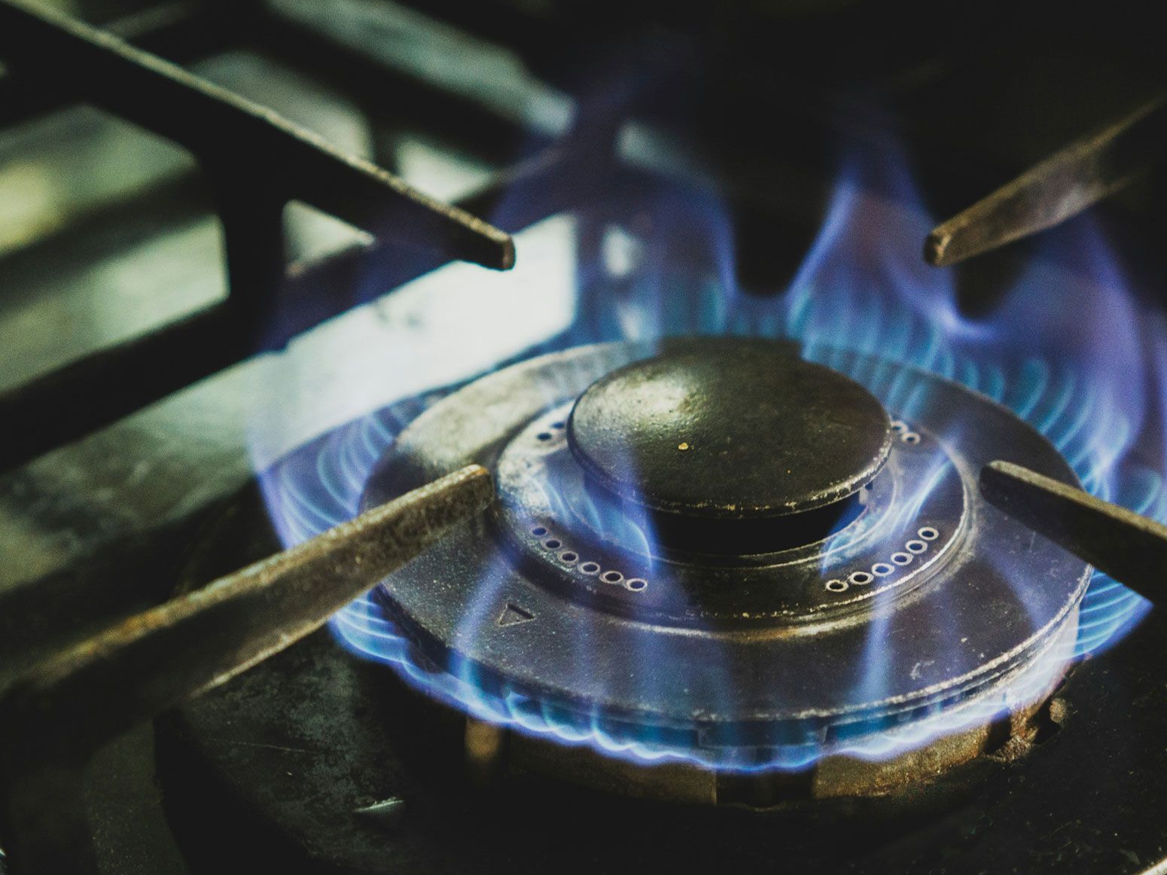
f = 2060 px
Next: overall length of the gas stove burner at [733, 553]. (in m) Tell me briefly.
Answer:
Roughly 0.104 m.
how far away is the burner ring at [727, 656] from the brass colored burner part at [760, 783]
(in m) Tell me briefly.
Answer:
Around 0.018 m.
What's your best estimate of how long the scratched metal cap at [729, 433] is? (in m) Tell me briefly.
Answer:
Approximately 0.048 m.
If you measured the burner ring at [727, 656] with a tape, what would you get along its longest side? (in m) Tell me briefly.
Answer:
0.095 m, roughly.
